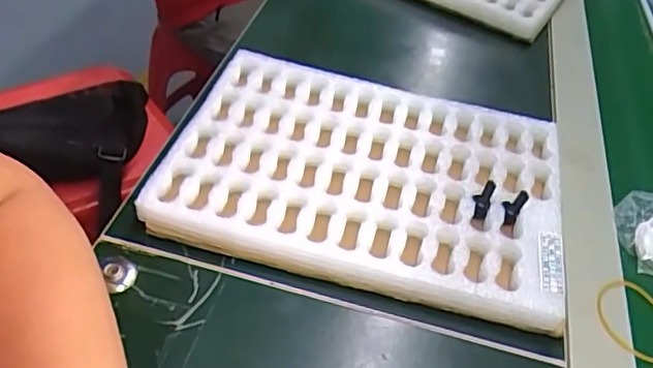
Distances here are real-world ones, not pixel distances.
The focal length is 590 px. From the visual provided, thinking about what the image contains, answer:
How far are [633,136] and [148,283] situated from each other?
1355mm

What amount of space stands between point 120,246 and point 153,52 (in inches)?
36.44

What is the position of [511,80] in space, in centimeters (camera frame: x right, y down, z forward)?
(18.5, -10.3, 59.0)

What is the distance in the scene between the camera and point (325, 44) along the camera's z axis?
2.515 ft

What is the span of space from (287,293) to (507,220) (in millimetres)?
162

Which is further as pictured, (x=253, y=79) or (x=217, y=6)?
(x=217, y=6)

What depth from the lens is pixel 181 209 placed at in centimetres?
37.8

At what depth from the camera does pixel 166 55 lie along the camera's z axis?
1180 millimetres

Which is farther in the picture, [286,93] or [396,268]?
[286,93]

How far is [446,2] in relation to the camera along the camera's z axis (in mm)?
647

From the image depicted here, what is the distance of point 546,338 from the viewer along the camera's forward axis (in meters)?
0.36

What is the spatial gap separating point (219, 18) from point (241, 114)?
0.57 meters

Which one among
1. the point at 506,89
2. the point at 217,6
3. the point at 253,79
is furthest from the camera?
the point at 217,6

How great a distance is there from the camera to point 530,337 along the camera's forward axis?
1.201 ft

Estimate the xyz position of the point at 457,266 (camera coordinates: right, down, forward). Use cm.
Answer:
(8.1, 5.1, 36.8)

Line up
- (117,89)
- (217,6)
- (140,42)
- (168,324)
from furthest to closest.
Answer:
1. (140,42)
2. (217,6)
3. (117,89)
4. (168,324)

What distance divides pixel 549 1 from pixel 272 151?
395mm

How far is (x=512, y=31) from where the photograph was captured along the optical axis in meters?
0.61

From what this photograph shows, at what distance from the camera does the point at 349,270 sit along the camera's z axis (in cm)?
36.7

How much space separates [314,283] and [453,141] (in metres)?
0.16

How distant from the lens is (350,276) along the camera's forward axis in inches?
14.56

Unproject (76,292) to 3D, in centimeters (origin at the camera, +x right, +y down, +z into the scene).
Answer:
(-11.9, 5.1, 28.2)

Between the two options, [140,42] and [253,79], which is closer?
[253,79]
